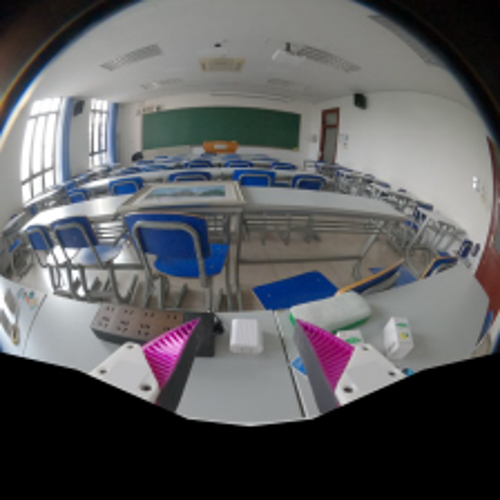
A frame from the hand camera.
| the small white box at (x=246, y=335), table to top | 1.1in |
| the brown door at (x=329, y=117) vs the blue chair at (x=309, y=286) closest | The blue chair |
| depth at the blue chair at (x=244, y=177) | 64.4in |
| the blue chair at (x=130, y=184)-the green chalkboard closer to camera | The blue chair |
